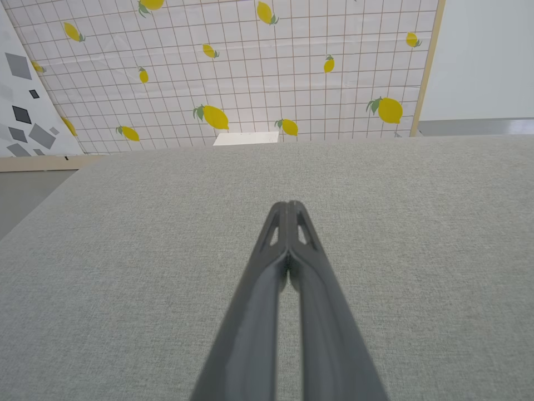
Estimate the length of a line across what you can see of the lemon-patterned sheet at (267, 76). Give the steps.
Physical size ~ 127.1 cm
Opposite edges: (40, 76), (422, 76)
Size in the image = 422 - 40 = 382 px
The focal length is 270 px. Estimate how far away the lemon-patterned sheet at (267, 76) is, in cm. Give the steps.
Depth = focal length * physical size / size in the image = 270 * 127.1 / 382 = 89.8 cm
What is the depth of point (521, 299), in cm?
20.4
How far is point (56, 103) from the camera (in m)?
0.972
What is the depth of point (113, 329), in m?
0.217
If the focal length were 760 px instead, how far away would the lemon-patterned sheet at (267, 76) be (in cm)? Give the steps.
Depth = focal length * physical size / size in the image = 760 * 127.1 / 382 = 252.9 cm
